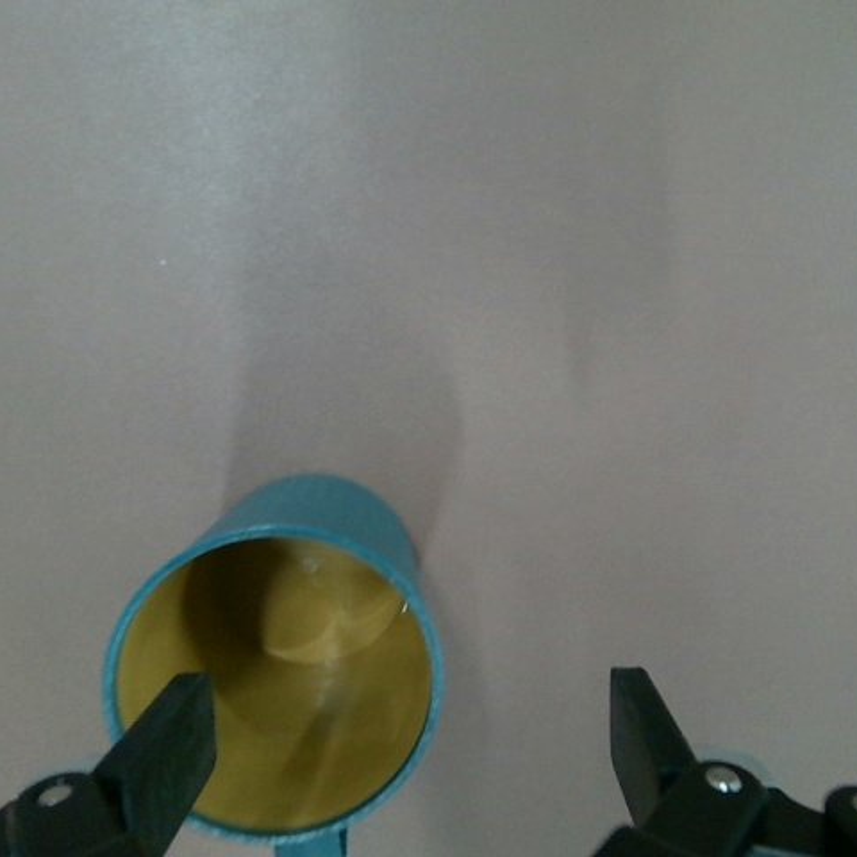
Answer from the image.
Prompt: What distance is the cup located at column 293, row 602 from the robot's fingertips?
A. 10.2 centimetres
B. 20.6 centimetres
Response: A.

